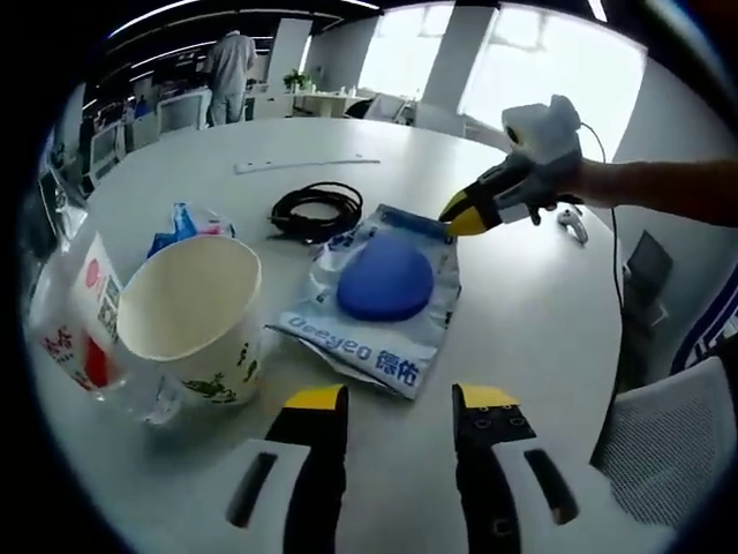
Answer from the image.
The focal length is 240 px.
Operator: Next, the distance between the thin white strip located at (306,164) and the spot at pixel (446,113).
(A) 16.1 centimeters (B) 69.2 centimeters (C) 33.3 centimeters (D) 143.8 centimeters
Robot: (D)
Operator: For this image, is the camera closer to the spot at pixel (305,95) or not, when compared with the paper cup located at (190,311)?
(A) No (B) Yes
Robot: (A)
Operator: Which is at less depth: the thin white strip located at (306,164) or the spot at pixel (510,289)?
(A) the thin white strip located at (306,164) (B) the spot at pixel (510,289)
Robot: (B)
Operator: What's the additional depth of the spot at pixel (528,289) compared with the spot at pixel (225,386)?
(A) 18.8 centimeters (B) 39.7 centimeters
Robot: (A)
